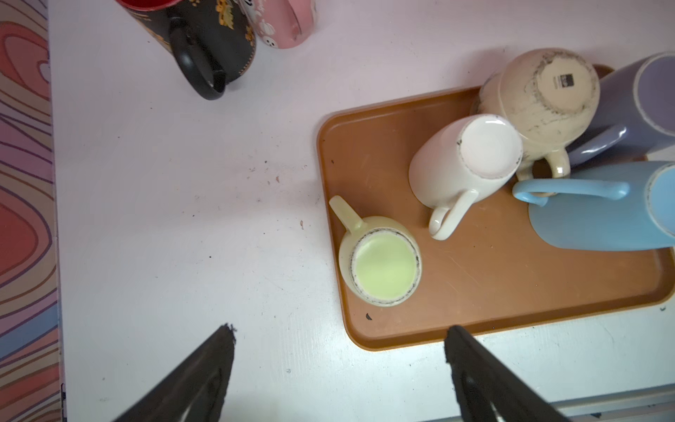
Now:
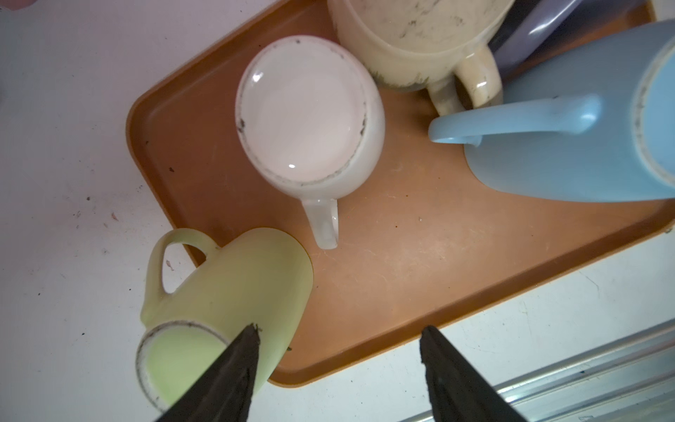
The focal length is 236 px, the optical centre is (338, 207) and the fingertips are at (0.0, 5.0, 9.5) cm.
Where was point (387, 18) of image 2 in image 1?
[524, 120]
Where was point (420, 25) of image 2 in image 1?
[540, 128]
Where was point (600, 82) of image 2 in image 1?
[627, 178]
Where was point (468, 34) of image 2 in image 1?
[560, 140]
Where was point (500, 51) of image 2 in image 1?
[570, 154]
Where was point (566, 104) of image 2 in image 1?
[611, 184]
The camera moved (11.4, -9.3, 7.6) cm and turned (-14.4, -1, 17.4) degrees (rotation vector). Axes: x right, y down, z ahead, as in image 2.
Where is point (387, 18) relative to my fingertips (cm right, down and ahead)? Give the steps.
Same point in image 1: (524, 120)
Lens distortion: small
Corrected for the turn = (524, 120) rotated by (14.4, 1, -17.4) degrees = (513, -24)
Parallax in x = 513 - 387 = 126 px
Pixels from centre = 513 - 338 = 175 px
Depth = (focal length · move right - pixels from centre · move ahead) / parallax = (236 · 11.4 - 175 · 7.6) / 126 = (2690.4 - 1330) / 126 = 1360.4 / 126 = 10.8 cm
Right of the camera ≈ 2.3 cm
Down from the camera ≈ -8.1 cm
From the fingertips = (right, down, depth) - fingertips = (2.3, -8.1, 10.8) - (0.0, 5.0, 9.5) = (2.3, -13.1, 1.3) cm
Between the fingers? no
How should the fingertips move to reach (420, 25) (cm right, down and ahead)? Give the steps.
Same point in image 1: (540, 128)
Lens distortion: small
Corrected for the turn = (540, 128) rotated by (14.4, 1, -17.4) degrees = (533, -20)
Parallax in x = 533 - 420 = 113 px
Pixels from centre = 533 - 338 = 195 px
Depth = (focal length · move right - pixels from centre · move ahead) / parallax = (236 · 11.4 - 195 · 7.6) / 113 = (2690.4 - 1482) / 113 = 1208.4 / 113 = 10.7 cm
Right of the camera ≈ 3.7 cm
Down from the camera ≈ -7.7 cm
From the fingertips = (right, down, depth) - fingertips = (3.7, -7.7, 10.7) - (0.0, 5.0, 9.5) = (3.7, -12.7, 1.2) cm
Between the fingers? no
